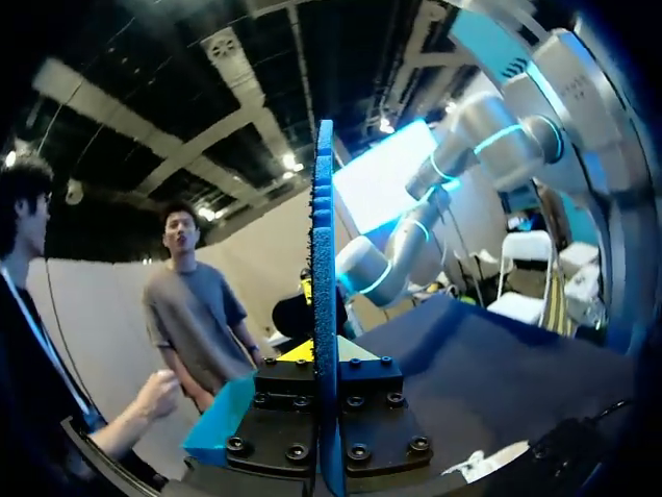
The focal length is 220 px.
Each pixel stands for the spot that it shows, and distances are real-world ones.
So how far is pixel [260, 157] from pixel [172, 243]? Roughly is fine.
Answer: 4.4 m
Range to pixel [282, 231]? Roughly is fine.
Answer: 2.5 m
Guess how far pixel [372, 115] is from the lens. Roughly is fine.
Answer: 4.7 m
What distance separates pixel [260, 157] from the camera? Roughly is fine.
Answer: 4.7 m
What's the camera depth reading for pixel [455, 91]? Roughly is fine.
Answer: 3.8 m
